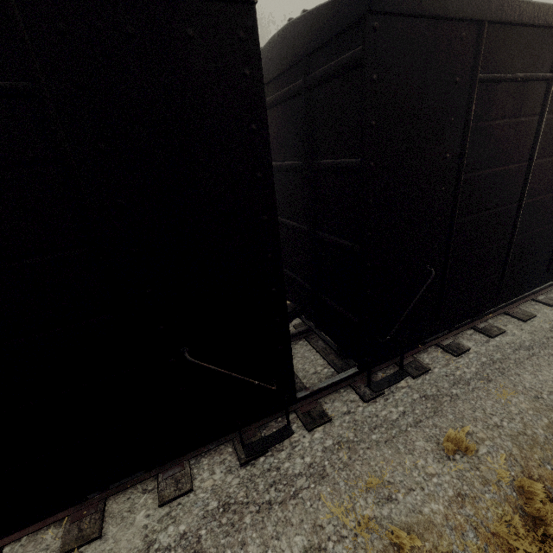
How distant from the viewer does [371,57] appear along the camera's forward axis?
2.22 meters

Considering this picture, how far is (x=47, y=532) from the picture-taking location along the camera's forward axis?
127 inches

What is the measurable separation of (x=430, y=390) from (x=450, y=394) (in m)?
0.31

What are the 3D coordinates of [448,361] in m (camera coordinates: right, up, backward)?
(3.12, -1.54, -5.00)

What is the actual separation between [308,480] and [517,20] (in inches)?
216

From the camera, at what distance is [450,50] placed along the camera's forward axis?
2502mm

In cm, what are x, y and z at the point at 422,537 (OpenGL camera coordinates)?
(160, -286, -303)

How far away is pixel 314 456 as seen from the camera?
3.76 m

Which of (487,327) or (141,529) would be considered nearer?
(141,529)

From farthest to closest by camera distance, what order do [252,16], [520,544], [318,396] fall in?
1. [318,396]
2. [520,544]
3. [252,16]

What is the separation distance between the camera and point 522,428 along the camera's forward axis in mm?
3926

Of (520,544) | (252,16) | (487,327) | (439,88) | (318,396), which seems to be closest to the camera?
(252,16)

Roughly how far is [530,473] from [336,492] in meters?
2.50

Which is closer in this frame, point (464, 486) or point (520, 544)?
point (520, 544)

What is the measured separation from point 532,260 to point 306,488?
15.8ft

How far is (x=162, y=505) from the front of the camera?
3.35m

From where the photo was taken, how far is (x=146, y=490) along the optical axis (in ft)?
11.6

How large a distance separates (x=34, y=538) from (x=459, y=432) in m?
5.53

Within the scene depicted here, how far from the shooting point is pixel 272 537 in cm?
310

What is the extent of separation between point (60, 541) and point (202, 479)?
1617 millimetres

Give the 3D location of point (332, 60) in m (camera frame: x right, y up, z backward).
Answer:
(0.53, 2.04, -2.61)

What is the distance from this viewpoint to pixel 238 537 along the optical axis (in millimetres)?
3129

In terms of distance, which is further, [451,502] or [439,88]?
[451,502]
